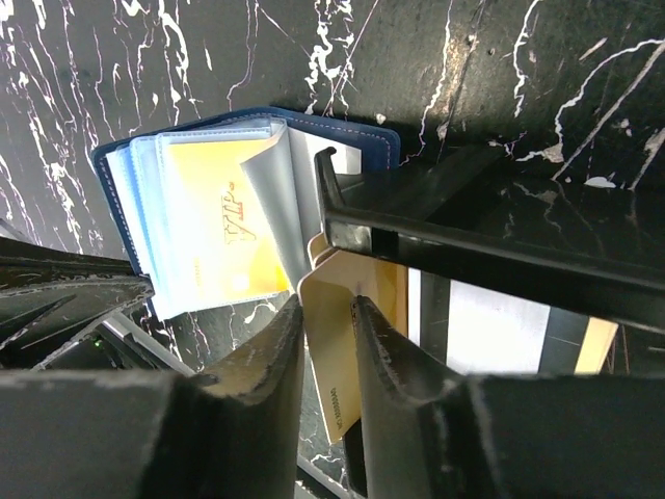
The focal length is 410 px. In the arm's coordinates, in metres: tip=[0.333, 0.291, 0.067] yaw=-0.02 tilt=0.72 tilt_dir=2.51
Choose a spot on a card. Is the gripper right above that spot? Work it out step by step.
Card: pixel (347, 276)
Where the gripper would land: (331, 307)
Offset right in the image ≈ 0.006 m
Offset up in the image ≈ 0.013 m
Image right, in the arm's axes = (cos(yaw), sin(yaw)) = (cos(-0.02), sin(-0.02)) = (1.000, -0.020)
Image up, in the arm's axes = (-sin(yaw), cos(yaw)) = (0.020, 1.000)
Move = offset right × image right + offset up × image up = 0.006 × (1.000, -0.020) + 0.013 × (0.020, 1.000) = (0.006, 0.013) m
Target = tip + move = (0.333, 0.291) + (0.006, 0.013) = (0.339, 0.304) m
Length of the move = √(0.006² + 0.013²) = 0.014 m
Lined up (within 0.02 m)? 0.014 < 0.02, so yes
